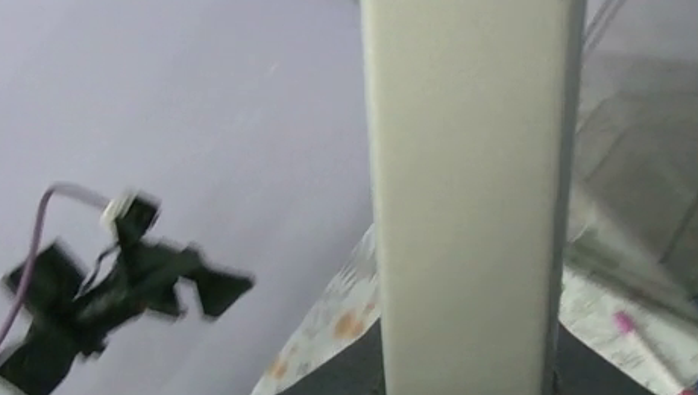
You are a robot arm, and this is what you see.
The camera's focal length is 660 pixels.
Find the depth of the surface at (x=418, y=87). -> 6.2 cm
Compute the depth of the surface at (x=355, y=87) in camera coordinates. -> 113.0 cm
how far is it the surface at (x=355, y=87) to the surface at (x=560, y=126) -> 108.3 cm
Which sits further from the lens, the surface at (x=560, y=126) or the surface at (x=281, y=382)? -> the surface at (x=281, y=382)
I want to know how far the surface at (x=545, y=202) is from the camera. -> 6.5 cm
